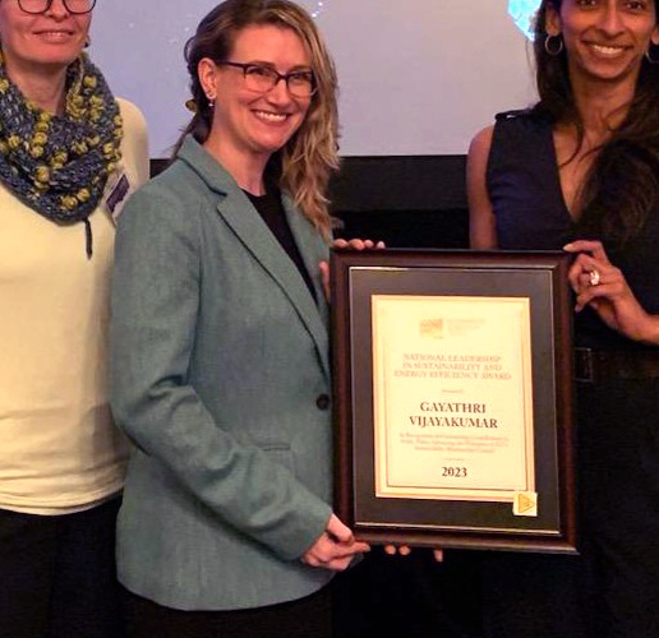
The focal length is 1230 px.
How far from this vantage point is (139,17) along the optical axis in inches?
115

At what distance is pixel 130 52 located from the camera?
116 inches

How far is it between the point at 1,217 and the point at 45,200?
0.07 meters

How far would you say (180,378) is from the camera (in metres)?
1.66

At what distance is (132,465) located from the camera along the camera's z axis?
5.93 feet

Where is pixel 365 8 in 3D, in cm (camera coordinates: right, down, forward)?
(9, -79, 309)

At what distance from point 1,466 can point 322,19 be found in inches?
63.6

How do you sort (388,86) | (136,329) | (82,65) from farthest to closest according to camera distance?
(388,86) > (82,65) > (136,329)

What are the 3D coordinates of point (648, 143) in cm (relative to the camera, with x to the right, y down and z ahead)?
(50, -28, 193)

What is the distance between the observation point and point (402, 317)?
70.7 inches

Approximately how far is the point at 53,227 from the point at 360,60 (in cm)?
144

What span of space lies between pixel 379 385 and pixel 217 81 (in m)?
0.50

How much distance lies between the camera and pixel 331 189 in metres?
3.09

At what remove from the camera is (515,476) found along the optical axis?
1818 mm

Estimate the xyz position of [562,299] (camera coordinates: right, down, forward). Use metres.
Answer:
(0.34, -0.03, 1.79)

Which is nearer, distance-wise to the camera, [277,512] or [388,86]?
[277,512]

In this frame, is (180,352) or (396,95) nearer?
(180,352)

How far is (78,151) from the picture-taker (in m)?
1.91

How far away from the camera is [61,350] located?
1.88 meters

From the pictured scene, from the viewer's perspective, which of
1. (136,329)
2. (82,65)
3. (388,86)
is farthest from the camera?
(388,86)

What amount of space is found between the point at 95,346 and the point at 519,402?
653mm

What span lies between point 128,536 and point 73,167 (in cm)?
57
